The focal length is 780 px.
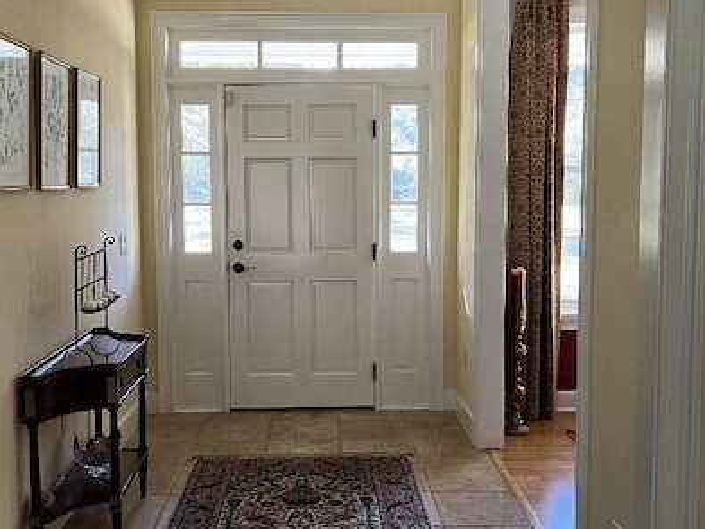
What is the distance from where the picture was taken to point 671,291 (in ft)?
5.24

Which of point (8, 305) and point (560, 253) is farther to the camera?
point (560, 253)

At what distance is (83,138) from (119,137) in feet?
2.45

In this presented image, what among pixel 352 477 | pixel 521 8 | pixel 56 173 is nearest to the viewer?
pixel 56 173

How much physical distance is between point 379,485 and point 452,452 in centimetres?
61

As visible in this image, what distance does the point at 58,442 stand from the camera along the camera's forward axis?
321cm

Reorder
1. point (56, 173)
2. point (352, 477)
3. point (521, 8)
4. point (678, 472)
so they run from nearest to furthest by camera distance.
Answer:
point (678, 472)
point (56, 173)
point (352, 477)
point (521, 8)

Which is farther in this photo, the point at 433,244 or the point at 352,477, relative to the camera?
the point at 433,244

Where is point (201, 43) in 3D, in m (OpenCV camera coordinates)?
(-0.91, -1.33, 4.68)

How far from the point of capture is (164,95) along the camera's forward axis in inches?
184

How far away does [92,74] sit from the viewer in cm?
366

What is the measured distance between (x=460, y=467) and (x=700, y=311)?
8.43 ft

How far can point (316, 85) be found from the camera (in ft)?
15.4

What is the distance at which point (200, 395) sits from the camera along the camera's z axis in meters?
4.91

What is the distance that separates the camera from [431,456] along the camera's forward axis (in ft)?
13.6

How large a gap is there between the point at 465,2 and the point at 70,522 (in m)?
3.43

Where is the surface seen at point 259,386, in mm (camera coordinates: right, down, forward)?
(-586, 764, 4931)

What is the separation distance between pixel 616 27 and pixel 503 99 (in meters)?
1.83

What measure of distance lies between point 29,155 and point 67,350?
0.84m

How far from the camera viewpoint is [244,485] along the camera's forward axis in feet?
12.3

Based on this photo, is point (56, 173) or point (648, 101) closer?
point (648, 101)

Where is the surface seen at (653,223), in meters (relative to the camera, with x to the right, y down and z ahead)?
(0.63, -0.09, 1.64)

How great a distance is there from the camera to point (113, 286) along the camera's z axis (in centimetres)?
411
